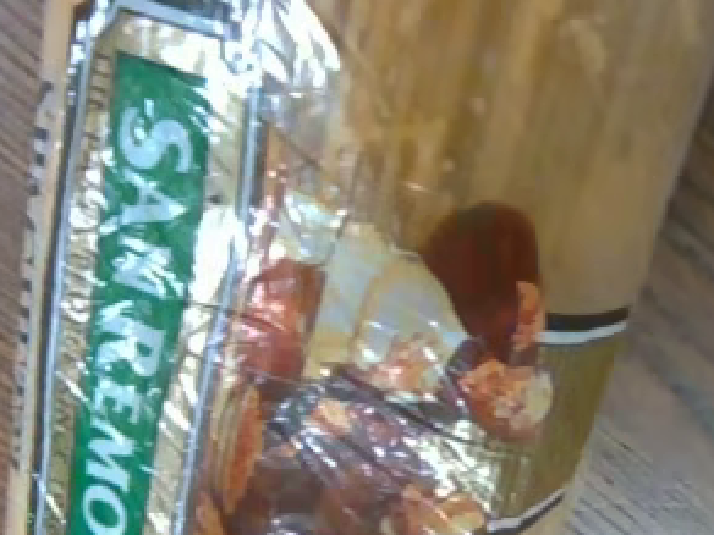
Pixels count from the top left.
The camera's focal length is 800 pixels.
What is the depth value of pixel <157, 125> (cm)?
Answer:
It's about 8.8 cm away.
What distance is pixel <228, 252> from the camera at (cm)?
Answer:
Depth: 8.9 cm.
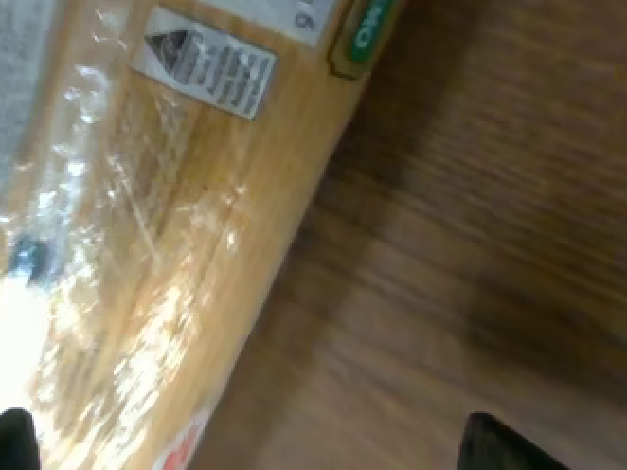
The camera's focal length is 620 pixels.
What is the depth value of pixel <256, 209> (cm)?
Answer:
It's about 10.5 cm away.
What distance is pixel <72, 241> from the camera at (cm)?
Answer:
Depth: 10.8 cm.
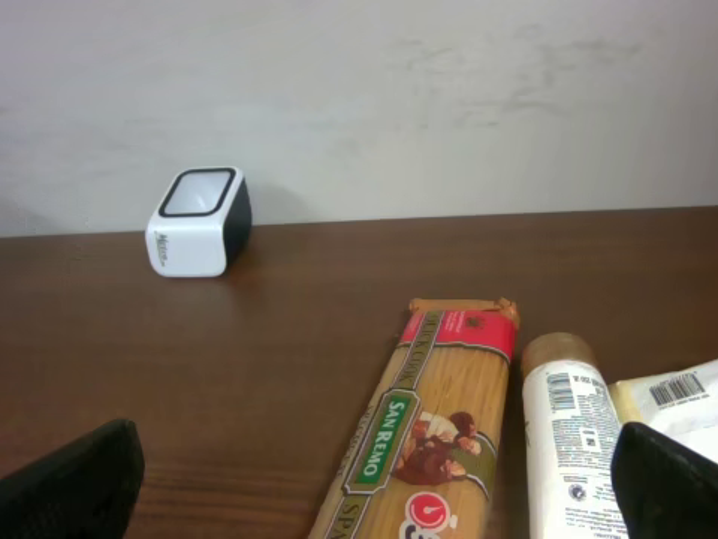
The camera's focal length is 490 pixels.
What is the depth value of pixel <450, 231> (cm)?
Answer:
It's about 58.3 cm away.
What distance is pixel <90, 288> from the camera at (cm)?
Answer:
Depth: 55.0 cm.
